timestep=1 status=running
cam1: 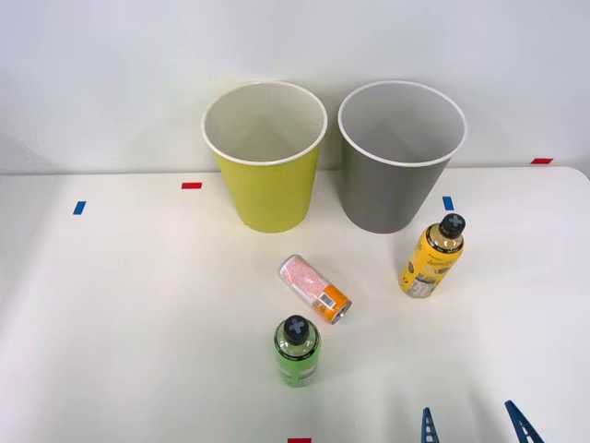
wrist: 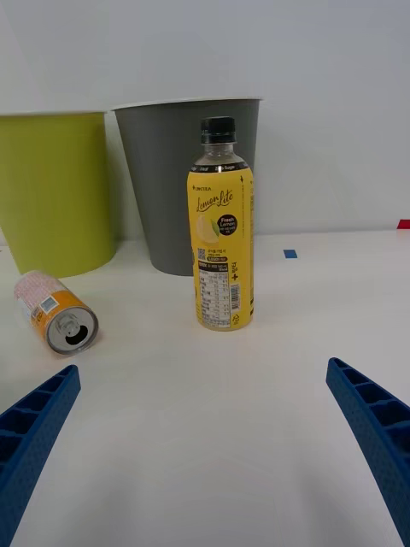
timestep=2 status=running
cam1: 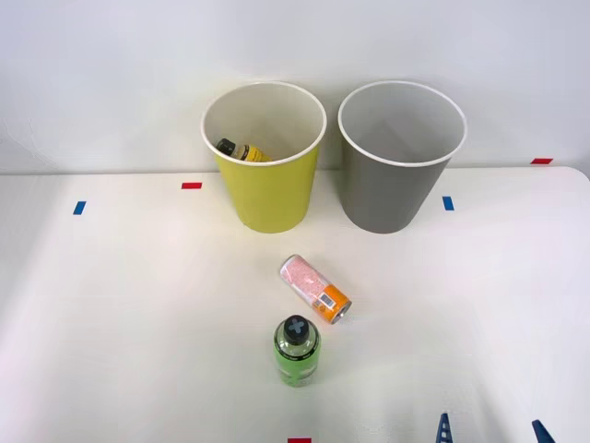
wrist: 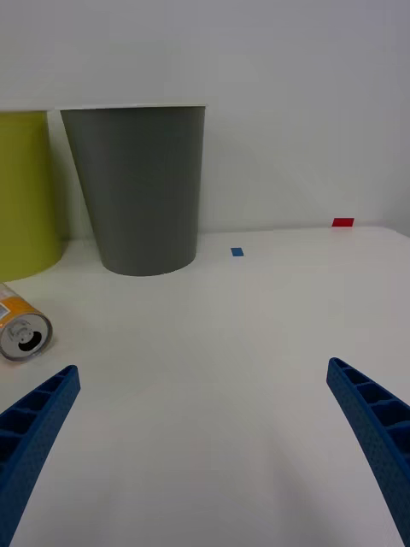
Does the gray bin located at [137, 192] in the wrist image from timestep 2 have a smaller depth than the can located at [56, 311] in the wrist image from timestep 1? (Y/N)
N
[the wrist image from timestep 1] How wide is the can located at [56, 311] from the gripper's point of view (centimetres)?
5.0
